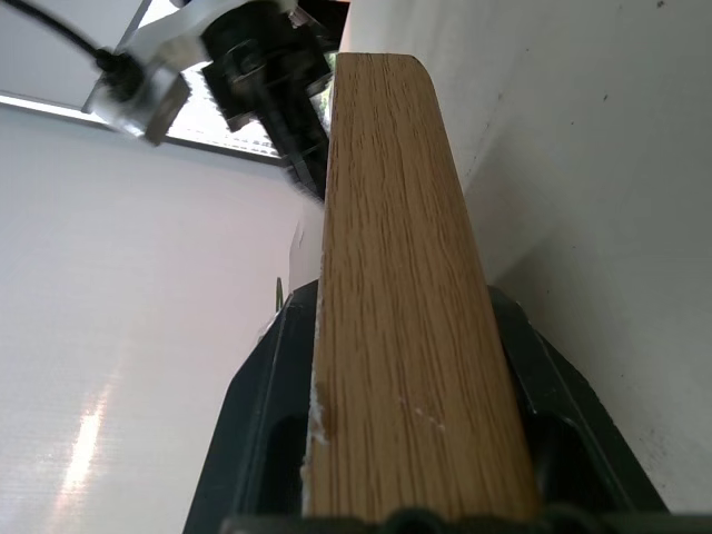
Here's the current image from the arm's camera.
Operator: Which is farther away in this picture, the point at [337, 107] or the point at [640, 340]? Tell me briefly.
Robot: The point at [337, 107] sits farther back.
Operator: Estimate the camera's range to the point at [405, 369]. Tell me briefly.
Robot: About 6.2 centimetres from the camera.
Operator: How much is the distance from the point at [586, 413] to the point at [571, 245]? Tell me briefly.
Robot: approx 5.0 centimetres
